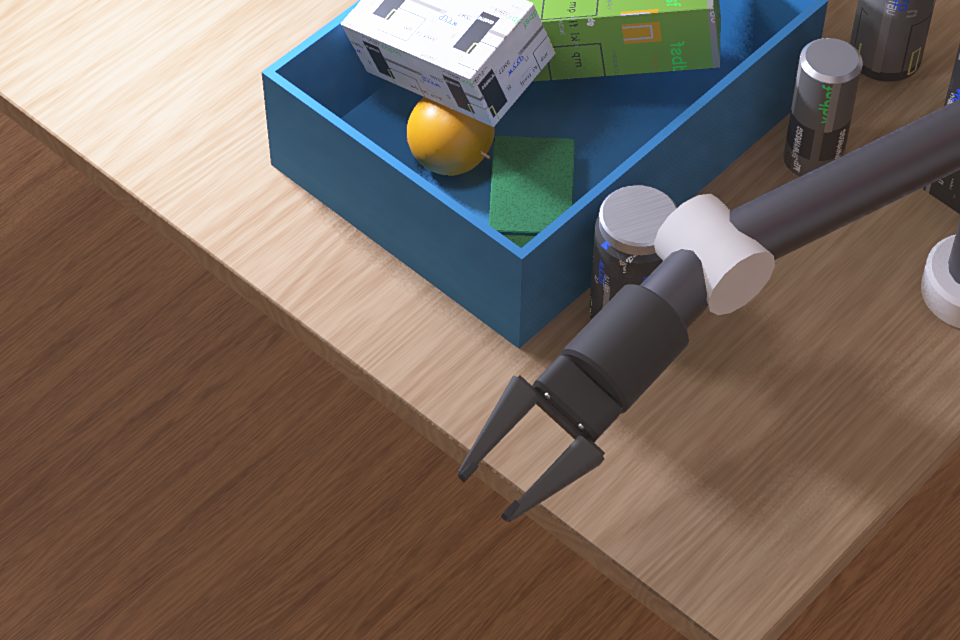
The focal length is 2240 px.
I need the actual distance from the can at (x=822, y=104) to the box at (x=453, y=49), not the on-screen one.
0.32 m

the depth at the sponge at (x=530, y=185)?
1.95 m

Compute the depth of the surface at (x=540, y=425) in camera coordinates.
1.84 m

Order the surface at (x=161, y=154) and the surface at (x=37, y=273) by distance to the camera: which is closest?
the surface at (x=161, y=154)

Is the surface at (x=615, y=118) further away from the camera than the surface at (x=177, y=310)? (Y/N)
N

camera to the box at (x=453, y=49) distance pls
1.87 m

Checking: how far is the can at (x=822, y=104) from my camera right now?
1.92 m

